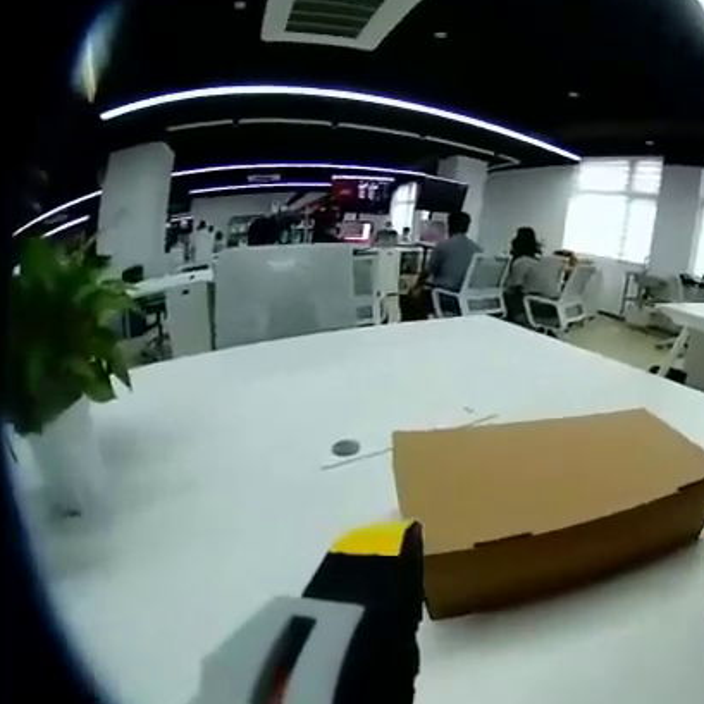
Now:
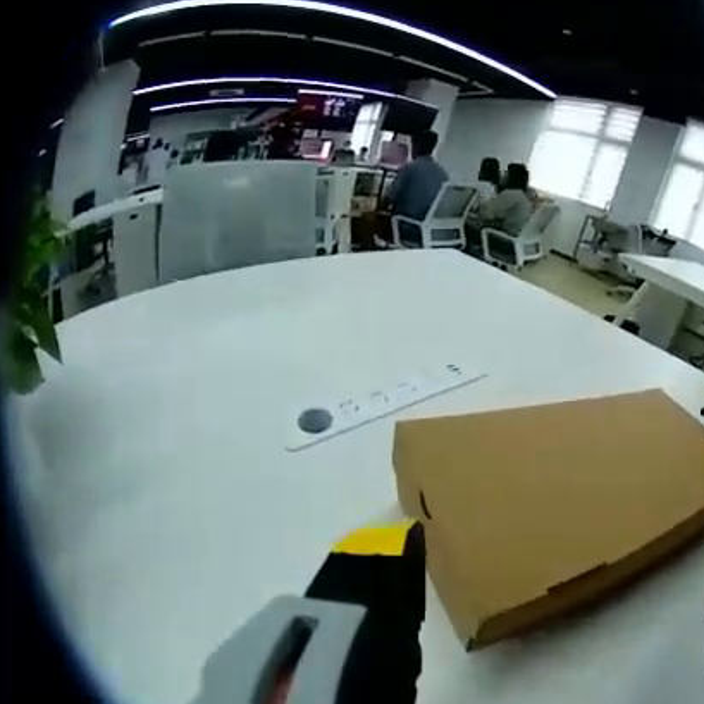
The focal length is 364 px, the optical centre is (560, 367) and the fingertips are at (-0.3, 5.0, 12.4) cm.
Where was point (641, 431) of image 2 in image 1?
[619, 440]
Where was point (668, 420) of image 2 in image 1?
[647, 431]
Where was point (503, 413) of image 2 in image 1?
[492, 428]
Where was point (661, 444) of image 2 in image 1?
[637, 450]
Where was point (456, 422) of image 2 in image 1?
[448, 434]
